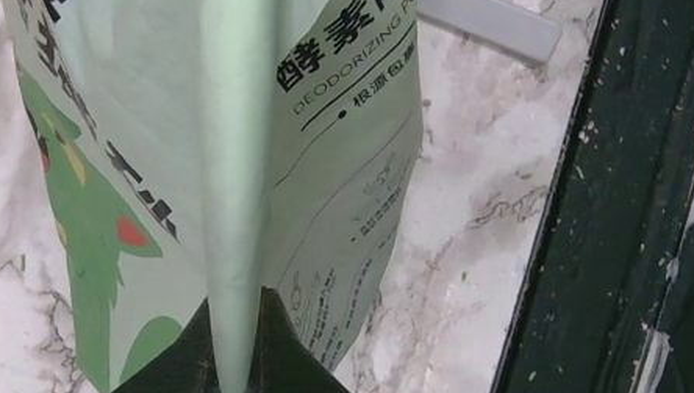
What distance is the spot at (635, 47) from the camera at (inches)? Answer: Close to 13.8 inches.
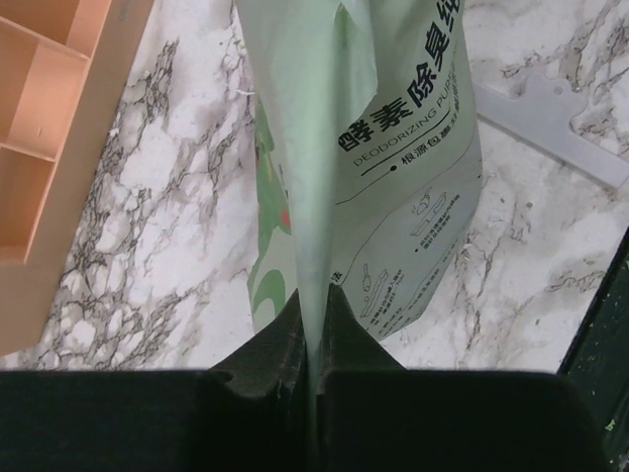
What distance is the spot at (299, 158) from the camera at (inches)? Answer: Close to 3.9 inches.
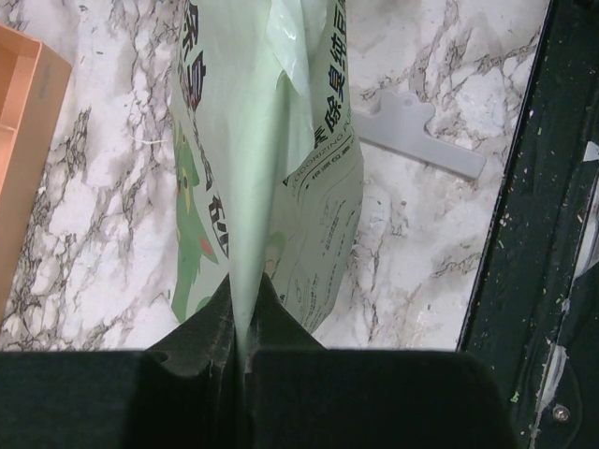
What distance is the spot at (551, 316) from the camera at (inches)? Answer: Close to 12.9 inches.
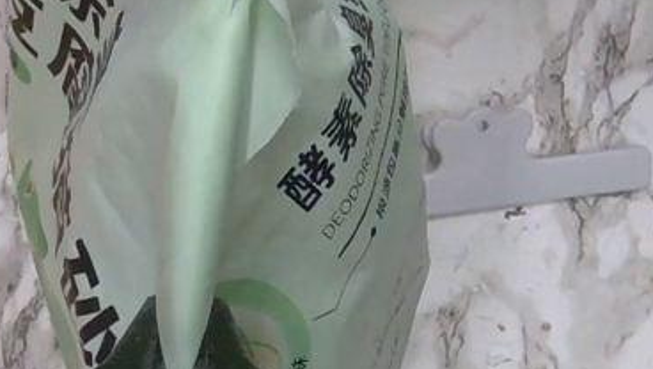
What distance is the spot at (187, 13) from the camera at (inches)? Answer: Close to 4.6 inches.
